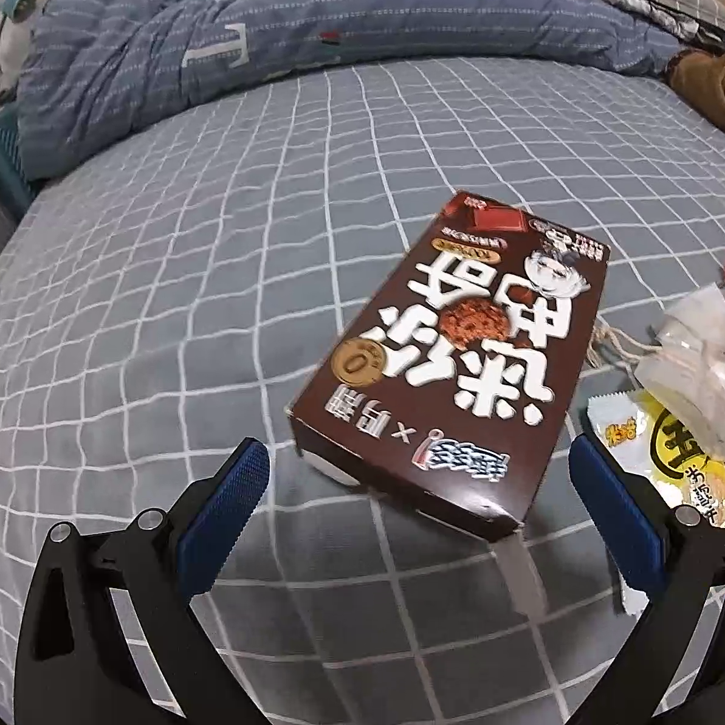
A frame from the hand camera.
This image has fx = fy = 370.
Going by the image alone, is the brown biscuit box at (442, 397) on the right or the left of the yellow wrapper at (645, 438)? left
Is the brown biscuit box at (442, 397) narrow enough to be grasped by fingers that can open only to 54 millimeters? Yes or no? no
